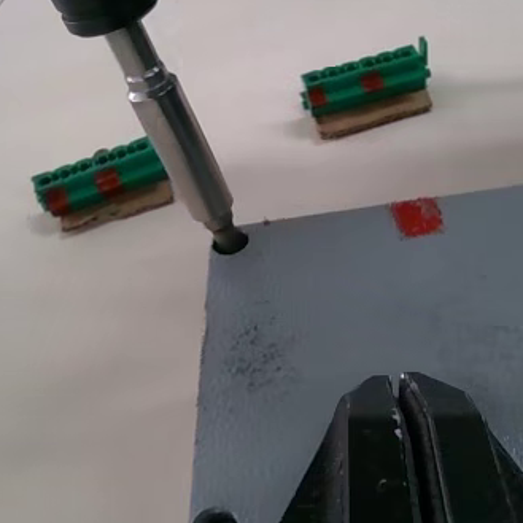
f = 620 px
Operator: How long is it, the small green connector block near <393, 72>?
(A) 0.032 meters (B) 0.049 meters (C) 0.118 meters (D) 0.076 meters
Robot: B
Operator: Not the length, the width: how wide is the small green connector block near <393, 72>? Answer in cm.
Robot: 1.5 centimeters
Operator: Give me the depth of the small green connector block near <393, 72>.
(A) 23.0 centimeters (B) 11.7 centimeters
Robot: A
